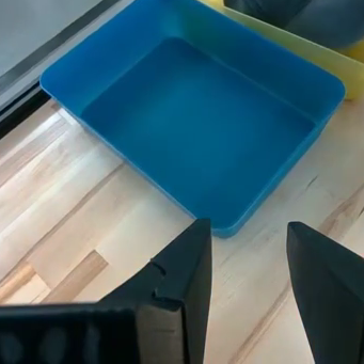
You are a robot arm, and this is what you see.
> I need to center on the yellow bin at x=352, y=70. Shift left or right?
right
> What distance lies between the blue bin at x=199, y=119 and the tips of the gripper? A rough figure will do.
roughly 31 centimetres
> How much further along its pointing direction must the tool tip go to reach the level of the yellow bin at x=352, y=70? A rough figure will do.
roughly 27 centimetres
